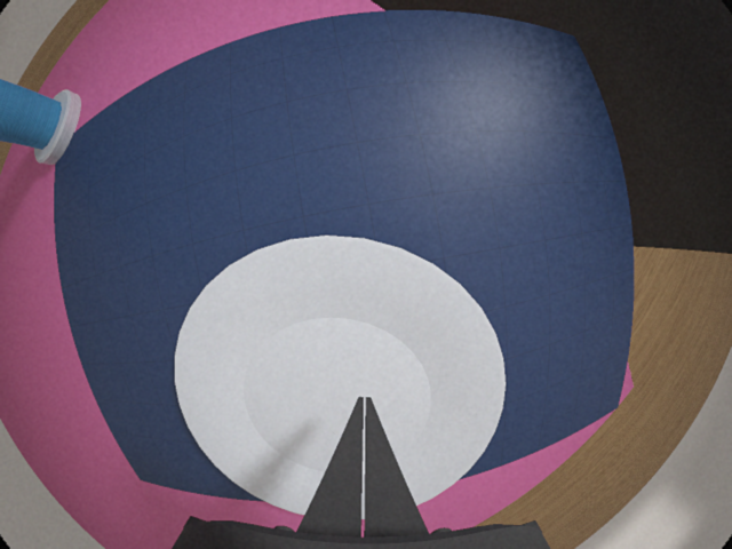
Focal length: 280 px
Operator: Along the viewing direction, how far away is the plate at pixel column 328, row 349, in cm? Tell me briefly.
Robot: It's about 18.1 cm away.
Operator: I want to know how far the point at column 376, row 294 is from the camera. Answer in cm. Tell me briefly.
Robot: Looks like 17.0 cm.
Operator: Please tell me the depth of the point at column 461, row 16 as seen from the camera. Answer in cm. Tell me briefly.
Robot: The depth is 15.7 cm.
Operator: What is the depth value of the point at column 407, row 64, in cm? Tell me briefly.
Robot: That's 16.4 cm.
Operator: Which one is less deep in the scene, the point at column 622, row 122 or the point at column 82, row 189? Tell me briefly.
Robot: I'd say the point at column 82, row 189.
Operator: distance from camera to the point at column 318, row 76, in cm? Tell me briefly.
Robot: The point at column 318, row 76 sits about 16.3 cm away.
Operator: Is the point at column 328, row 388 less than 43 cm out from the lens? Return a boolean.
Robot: true
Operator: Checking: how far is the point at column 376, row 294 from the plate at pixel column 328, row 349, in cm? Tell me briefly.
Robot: It comes to 5.0 cm.
